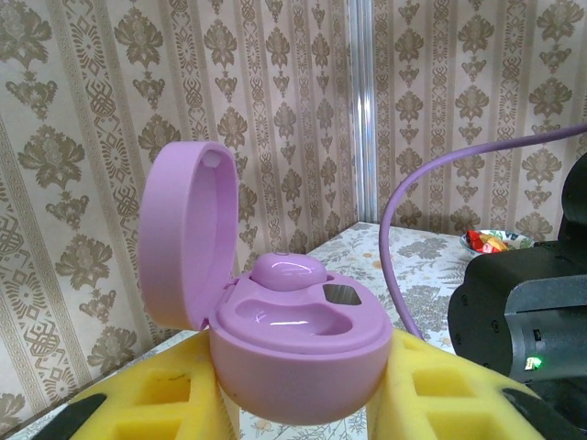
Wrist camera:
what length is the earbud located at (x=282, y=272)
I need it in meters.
0.020

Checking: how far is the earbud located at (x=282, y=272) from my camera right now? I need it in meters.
0.091

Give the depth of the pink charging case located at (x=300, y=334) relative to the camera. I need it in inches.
2.5

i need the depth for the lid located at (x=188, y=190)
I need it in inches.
2.3

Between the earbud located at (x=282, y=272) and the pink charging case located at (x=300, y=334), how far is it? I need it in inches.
1.1

